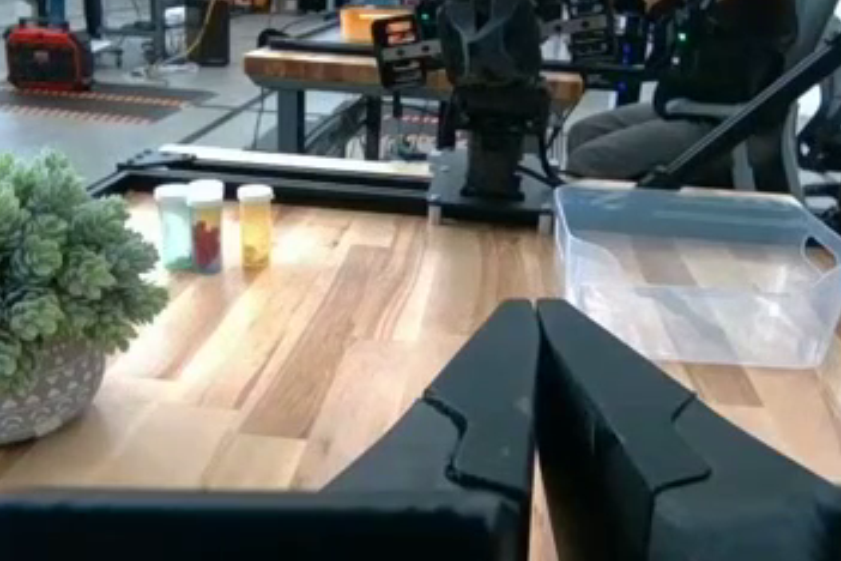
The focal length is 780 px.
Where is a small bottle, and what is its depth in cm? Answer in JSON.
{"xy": [255, 195], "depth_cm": 61.1}
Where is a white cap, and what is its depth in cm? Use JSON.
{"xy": [207, 192], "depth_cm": 59.0}
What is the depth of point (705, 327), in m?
0.502
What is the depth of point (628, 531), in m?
0.068
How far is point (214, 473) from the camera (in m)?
0.375
